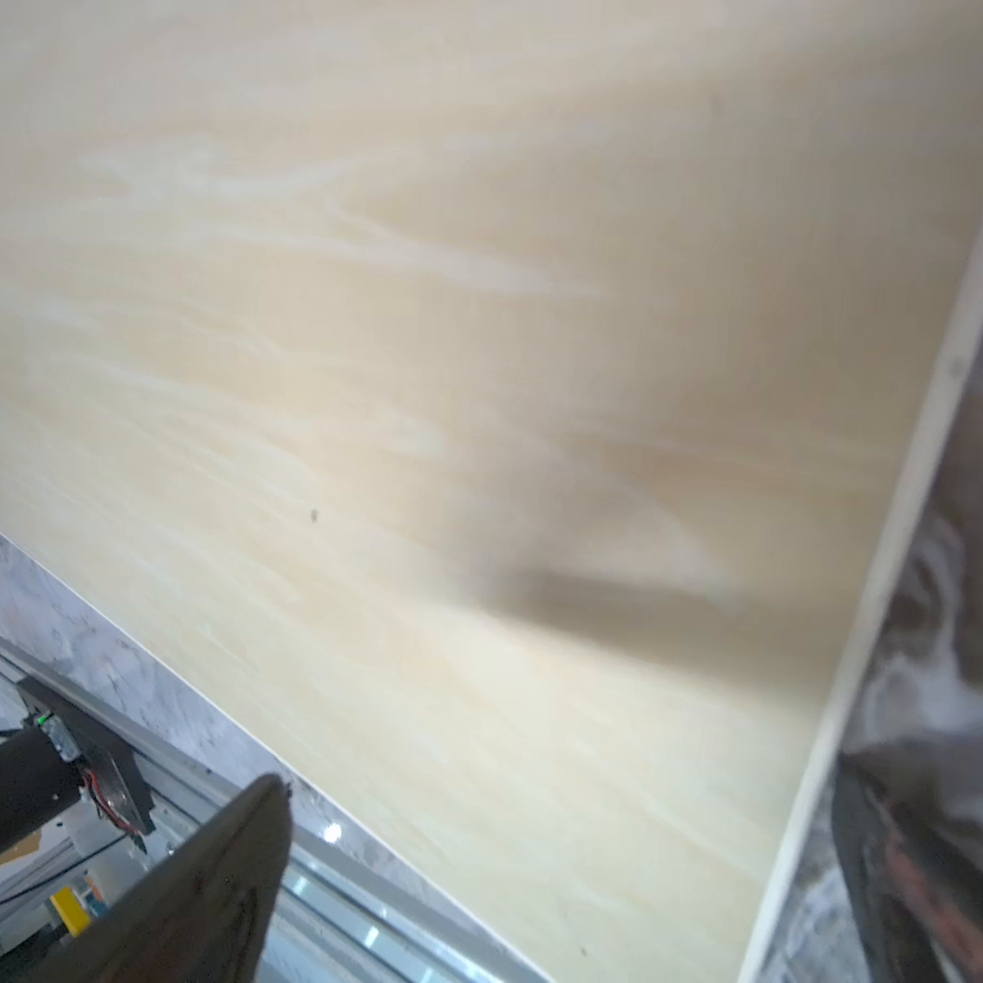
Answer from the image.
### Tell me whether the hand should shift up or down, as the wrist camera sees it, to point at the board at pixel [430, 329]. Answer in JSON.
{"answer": "up"}

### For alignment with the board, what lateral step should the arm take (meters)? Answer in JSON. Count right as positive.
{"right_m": -0.025}

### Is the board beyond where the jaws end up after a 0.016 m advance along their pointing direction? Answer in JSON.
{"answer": true}

